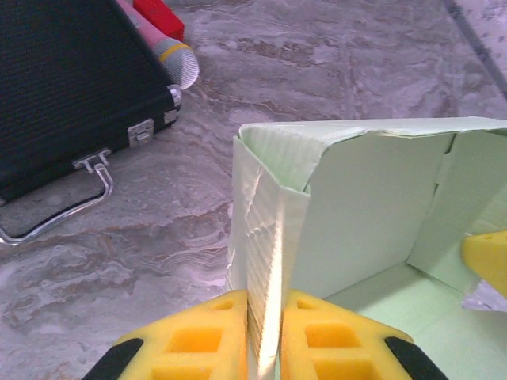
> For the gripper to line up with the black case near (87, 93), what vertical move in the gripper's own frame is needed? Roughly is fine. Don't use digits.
Three centimetres up
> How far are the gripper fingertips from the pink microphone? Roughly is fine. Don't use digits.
Thirty-one centimetres
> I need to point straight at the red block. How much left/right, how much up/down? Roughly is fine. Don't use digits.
Thirteen centimetres to the left, eleven centimetres up
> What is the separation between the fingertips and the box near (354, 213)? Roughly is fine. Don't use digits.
Nine centimetres
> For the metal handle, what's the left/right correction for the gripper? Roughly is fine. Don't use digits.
Fifteen centimetres to the left
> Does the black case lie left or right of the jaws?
Left
